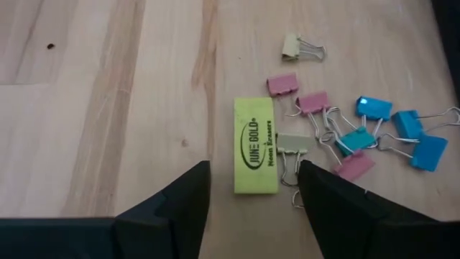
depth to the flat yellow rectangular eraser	0.114 metres
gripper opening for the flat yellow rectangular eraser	0.021 metres
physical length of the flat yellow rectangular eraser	0.049 metres
